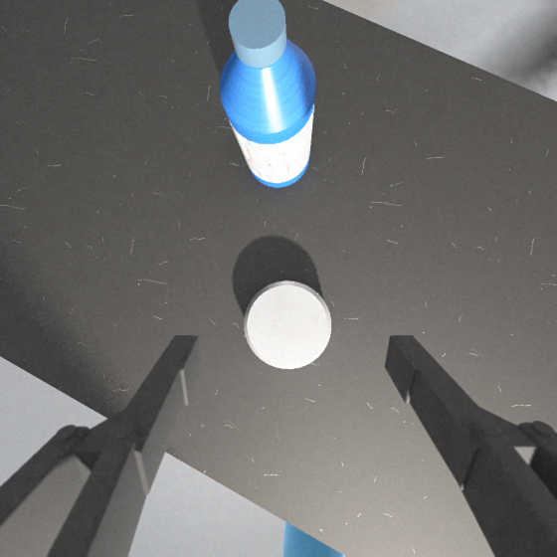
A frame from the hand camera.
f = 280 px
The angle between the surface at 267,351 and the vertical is 89°.
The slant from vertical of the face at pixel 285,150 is 0°.
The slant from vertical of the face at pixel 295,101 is 33°.
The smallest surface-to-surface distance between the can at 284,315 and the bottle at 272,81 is 10 centimetres.
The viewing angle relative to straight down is 4°.
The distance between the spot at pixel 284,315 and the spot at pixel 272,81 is 18 centimetres.
